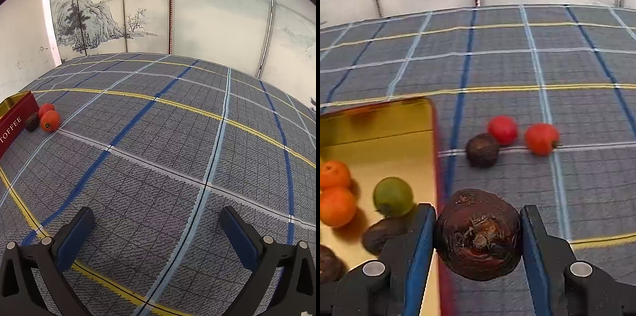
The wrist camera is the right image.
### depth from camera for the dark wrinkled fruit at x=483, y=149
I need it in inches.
11.1 in

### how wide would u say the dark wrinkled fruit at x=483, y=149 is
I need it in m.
0.033 m

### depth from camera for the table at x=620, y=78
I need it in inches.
15.2 in

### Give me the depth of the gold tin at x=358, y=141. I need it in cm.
33.6 cm

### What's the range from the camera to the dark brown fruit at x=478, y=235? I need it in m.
0.101 m

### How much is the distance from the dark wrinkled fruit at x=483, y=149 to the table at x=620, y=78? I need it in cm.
24.5 cm

